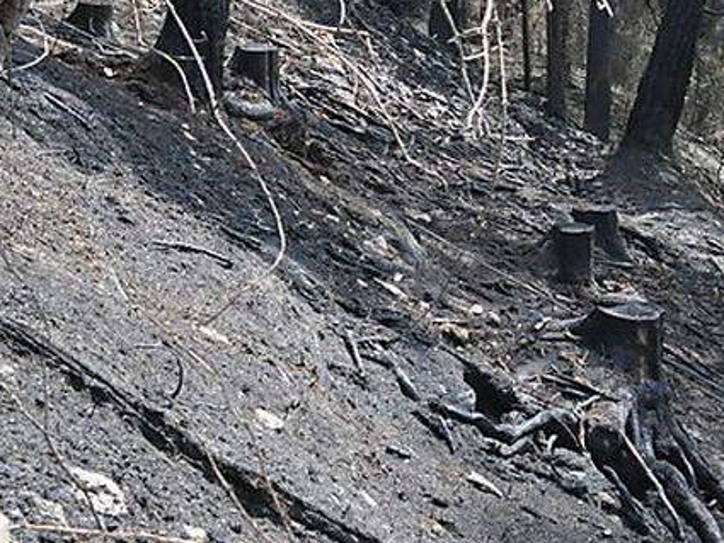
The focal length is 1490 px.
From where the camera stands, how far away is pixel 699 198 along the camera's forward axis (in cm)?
1585

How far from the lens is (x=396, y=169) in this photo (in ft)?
40.1

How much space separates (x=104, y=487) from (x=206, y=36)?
17.6ft

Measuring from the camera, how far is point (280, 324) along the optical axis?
7.65 metres

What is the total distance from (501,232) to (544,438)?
3.98 metres

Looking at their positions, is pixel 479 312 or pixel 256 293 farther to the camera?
pixel 479 312

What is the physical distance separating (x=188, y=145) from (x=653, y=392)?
3188 mm

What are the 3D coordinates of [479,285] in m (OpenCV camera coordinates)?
(0.81, 0.09, 10.16)

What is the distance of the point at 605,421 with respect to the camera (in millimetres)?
8305

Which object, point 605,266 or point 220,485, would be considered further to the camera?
point 605,266

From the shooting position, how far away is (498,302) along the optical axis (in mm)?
9927

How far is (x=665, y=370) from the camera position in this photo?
1074 centimetres

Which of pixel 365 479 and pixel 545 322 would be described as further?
pixel 545 322

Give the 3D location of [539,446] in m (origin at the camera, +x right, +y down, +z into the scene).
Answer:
(0.95, 0.94, 8.00)

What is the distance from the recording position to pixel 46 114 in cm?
826

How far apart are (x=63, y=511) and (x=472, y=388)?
4.25 m

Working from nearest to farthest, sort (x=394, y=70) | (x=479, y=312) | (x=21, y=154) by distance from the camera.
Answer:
1. (x=21, y=154)
2. (x=479, y=312)
3. (x=394, y=70)

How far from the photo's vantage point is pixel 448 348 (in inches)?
341

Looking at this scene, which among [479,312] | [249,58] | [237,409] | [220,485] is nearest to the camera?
[220,485]

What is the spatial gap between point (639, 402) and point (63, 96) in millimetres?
3775

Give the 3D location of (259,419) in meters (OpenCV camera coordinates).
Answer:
(-0.42, 0.61, 6.35)

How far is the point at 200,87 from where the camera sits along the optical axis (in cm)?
980

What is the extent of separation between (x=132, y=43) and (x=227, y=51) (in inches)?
53.8
